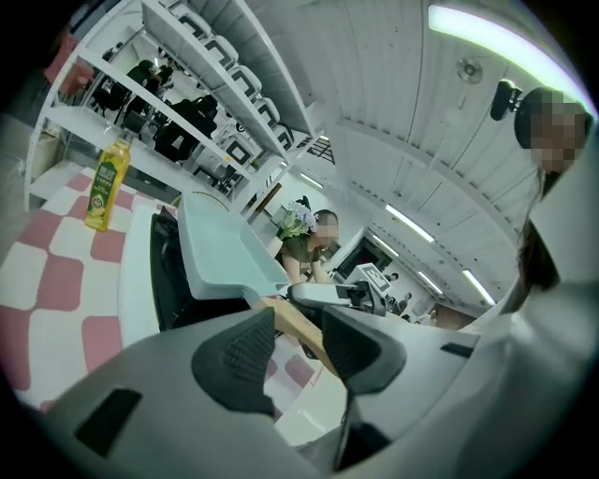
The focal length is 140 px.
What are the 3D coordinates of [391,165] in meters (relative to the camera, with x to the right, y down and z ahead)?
(1.640, -1.336, 2.088)

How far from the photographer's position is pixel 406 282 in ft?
13.30

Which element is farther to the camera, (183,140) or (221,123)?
(221,123)

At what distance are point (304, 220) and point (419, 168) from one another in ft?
7.78

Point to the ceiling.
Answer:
[374, 85]

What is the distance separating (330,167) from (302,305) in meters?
4.67

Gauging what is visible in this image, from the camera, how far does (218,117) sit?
3.56m

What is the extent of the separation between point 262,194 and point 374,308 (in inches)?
57.26

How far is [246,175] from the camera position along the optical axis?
1.19 m

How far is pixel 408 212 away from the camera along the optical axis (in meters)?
2.72

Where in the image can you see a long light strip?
[496, 42]

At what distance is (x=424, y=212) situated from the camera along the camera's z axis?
2.28 m

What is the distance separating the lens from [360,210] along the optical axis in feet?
14.26

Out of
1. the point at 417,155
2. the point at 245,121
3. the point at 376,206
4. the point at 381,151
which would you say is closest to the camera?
the point at 245,121

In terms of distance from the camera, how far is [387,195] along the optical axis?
295.9cm

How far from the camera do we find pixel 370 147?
2.13m

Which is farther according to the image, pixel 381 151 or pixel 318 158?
pixel 318 158

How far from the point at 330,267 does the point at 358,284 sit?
4515mm

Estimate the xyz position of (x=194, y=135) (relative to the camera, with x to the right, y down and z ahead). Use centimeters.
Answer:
(-70.4, -70.7, 69.3)
